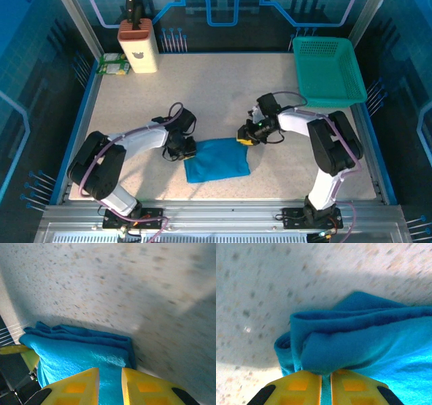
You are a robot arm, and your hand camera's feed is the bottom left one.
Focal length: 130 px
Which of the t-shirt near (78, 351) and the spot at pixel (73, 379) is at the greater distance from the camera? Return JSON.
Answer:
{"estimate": "t-shirt near (78, 351)"}
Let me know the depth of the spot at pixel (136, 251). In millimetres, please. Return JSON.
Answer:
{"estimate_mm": 65}
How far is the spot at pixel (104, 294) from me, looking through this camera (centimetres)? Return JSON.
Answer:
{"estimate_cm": 9.2}
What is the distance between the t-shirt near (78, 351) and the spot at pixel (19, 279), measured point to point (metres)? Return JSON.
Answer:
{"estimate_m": 0.162}
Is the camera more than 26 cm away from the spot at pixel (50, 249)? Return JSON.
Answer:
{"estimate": false}
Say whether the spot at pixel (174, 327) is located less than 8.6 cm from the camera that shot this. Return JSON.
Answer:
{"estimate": true}
